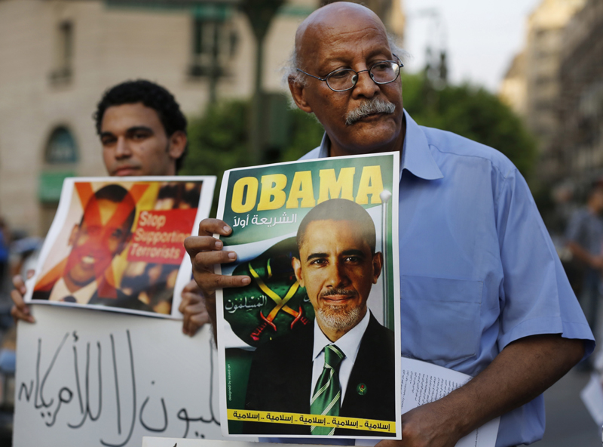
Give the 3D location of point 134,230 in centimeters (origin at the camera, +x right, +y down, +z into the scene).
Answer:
(-58, 2, 223)

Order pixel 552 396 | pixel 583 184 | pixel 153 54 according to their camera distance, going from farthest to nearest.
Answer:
pixel 583 184, pixel 153 54, pixel 552 396

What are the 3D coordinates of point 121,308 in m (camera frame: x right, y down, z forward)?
(-0.59, 0.28, 2.11)

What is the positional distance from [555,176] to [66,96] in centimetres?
5258

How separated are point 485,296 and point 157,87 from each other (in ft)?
5.59

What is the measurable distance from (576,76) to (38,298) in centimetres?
5641

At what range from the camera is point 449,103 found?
664 inches

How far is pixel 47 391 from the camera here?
7.36 ft

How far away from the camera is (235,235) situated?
151 cm

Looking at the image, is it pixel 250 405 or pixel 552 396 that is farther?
pixel 552 396

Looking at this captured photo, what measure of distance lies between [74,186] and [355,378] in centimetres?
146

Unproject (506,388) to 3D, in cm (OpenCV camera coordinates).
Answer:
(46, 37, 145)

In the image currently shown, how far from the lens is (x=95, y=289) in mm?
2154

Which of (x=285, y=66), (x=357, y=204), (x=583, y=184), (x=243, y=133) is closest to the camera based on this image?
(x=357, y=204)

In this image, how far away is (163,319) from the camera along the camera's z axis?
2.15 m

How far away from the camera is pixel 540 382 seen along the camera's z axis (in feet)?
4.84

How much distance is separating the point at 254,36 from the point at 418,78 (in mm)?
12542

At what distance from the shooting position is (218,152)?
593 inches

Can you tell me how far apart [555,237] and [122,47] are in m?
29.5

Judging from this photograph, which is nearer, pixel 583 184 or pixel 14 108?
pixel 14 108

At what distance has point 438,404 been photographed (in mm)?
1406

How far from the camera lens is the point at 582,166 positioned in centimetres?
5000

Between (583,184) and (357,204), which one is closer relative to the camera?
(357,204)
